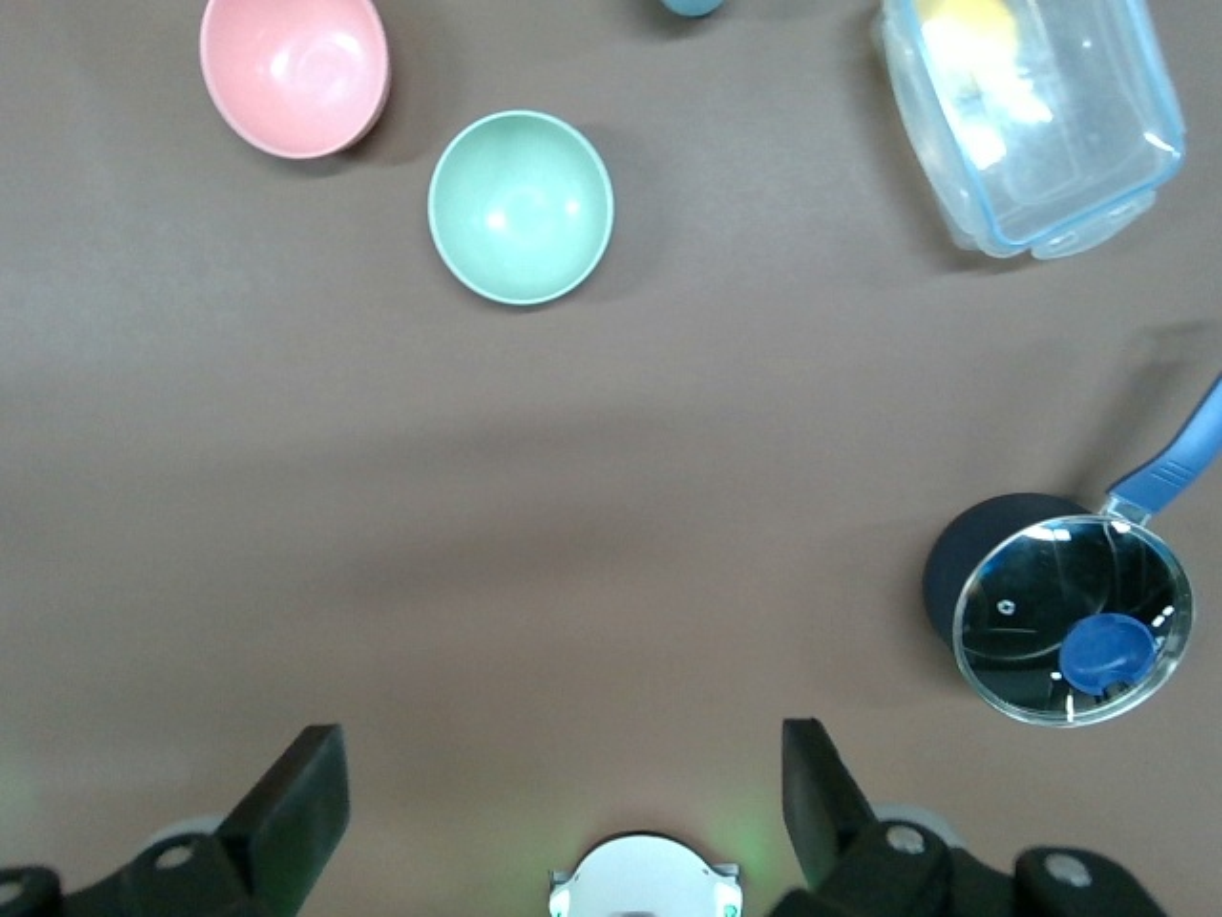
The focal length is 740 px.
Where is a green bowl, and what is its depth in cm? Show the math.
Pixel: (520, 191)
Edges: (520, 111), (520, 304)
Size in pixels = 304 - 111 = 193 px
Physical size ≈ 14.0 cm
Depth = focal length * physical size / size in pixels = 740 * 14.0 / 193 = 53.7 cm
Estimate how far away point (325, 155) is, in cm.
58.7
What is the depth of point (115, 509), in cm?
67.1
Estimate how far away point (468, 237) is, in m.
0.571
